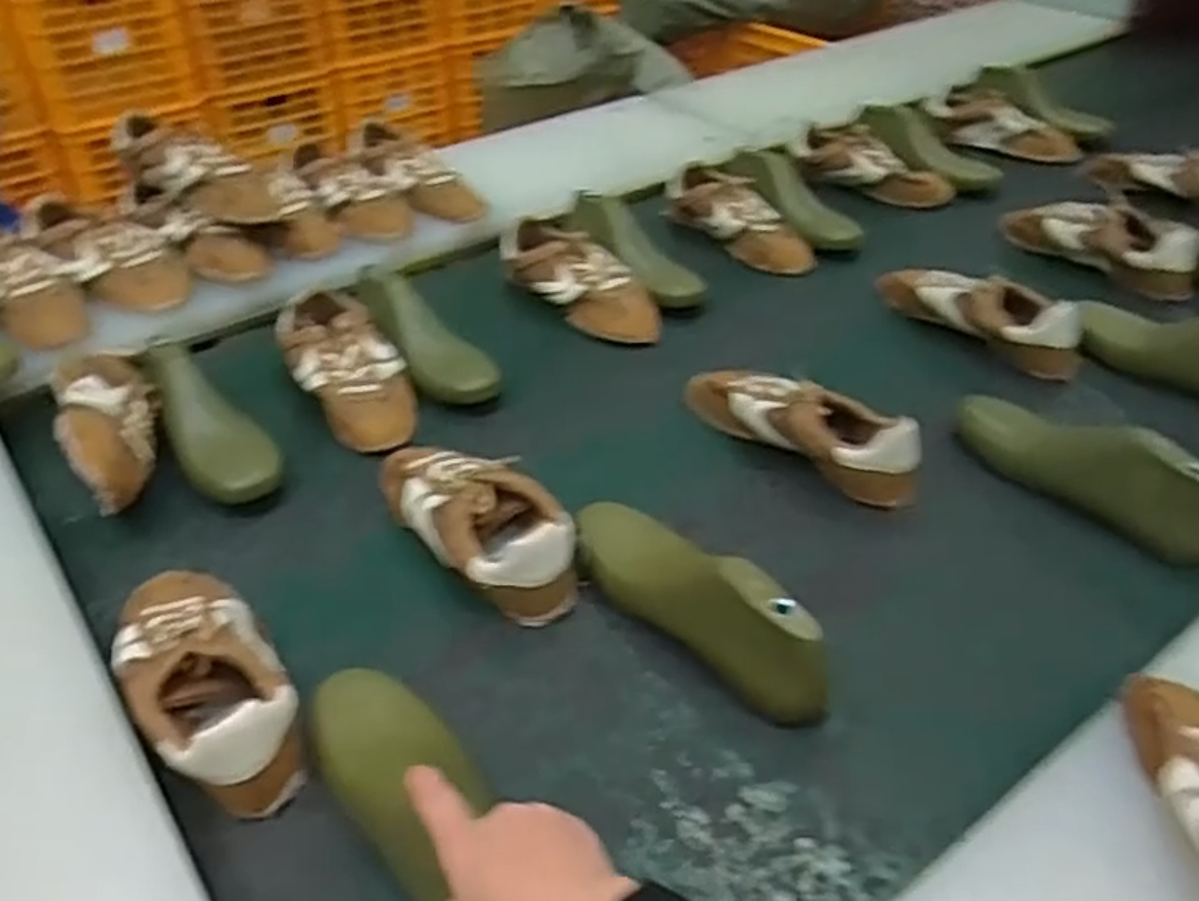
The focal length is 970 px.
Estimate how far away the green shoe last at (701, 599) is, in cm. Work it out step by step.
Endpoints: (577, 512), (828, 702)
Physical size ≈ 22.2 cm
Apparent size = sqrt((828 - 577)^2 + (702 - 512)^2) = 315 px
Depth = focal length * physical size / apparent size = 970 * 22.2 / 315 = 68.4 cm
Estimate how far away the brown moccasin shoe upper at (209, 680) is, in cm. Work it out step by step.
Endpoints: (144, 581), (279, 810)
Physical size ≈ 17.4 cm
Apparent size = sqrt((279 - 144)^2 + (810 - 581)^2) = 266 px
Depth = focal length * physical size / apparent size = 970 * 17.4 / 266 = 63.5 cm
